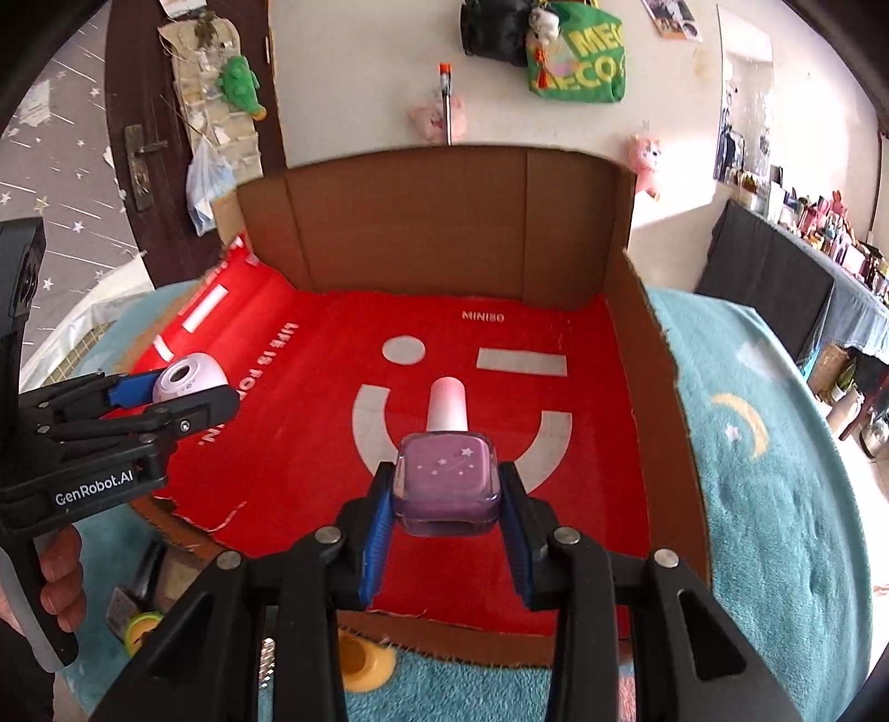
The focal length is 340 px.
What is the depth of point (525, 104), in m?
0.856
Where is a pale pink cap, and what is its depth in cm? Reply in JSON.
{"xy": [447, 404], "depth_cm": 13.3}
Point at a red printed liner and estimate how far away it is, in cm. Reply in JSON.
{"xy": [311, 444], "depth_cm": 19.8}
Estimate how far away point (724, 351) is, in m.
0.247
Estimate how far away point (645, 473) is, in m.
0.138
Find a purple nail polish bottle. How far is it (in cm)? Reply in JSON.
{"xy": [444, 483], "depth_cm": 10.5}
